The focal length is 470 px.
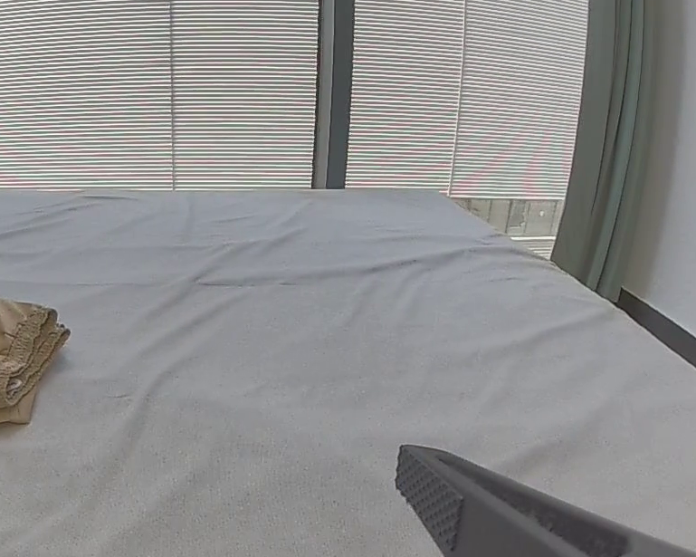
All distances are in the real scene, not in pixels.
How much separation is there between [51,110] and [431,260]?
3.975 ft

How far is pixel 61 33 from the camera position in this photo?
114.1cm

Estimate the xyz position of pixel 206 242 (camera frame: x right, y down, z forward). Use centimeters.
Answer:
(-29.6, -7.5, 97.0)

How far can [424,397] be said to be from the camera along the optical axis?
0.593 metres

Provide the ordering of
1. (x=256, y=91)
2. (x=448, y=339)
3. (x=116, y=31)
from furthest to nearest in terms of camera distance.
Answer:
(x=256, y=91), (x=116, y=31), (x=448, y=339)

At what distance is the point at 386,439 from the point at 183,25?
4.413ft

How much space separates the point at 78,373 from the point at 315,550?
347 mm

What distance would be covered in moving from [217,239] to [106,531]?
0.721 meters

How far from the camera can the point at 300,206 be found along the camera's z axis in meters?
1.291

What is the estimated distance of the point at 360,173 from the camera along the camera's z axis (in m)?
1.561

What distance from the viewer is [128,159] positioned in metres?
1.381

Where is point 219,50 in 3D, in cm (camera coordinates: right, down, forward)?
(-37.7, -72.9, 135.7)

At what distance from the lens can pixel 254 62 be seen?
141.3cm

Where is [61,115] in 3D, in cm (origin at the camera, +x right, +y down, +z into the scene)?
(-88.5, -51.7, 123.2)

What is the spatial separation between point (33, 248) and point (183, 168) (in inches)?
28.90

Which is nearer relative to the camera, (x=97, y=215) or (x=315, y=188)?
(x=97, y=215)

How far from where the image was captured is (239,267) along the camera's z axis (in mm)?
869

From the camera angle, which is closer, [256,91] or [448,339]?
[448,339]

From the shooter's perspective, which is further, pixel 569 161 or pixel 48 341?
pixel 569 161

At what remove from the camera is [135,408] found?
48.2cm

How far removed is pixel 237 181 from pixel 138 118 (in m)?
0.403

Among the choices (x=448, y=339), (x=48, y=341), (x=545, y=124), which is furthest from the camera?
(x=545, y=124)

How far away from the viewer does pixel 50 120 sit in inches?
48.13
